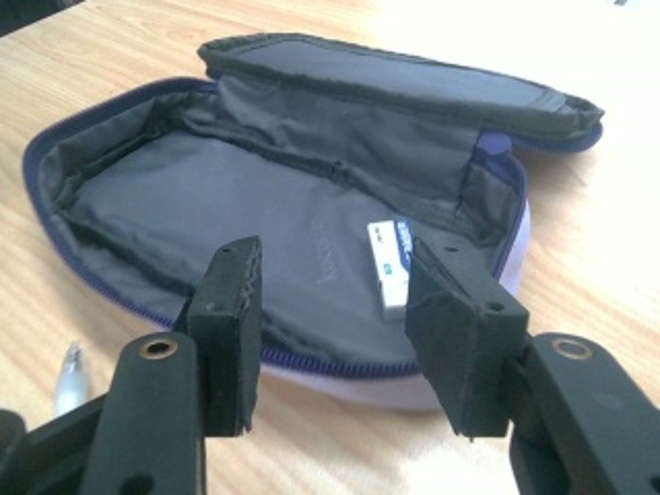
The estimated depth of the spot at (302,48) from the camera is 29.7 centimeters.
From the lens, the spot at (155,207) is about 21.6 centimeters away.
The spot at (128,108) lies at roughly 23.3 centimeters from the camera.
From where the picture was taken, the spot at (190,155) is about 24.4 centimeters away.
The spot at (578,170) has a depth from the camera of 23.8 centimeters.
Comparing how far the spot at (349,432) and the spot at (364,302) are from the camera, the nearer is the spot at (349,432).
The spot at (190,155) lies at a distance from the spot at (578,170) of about 20.4 centimeters.
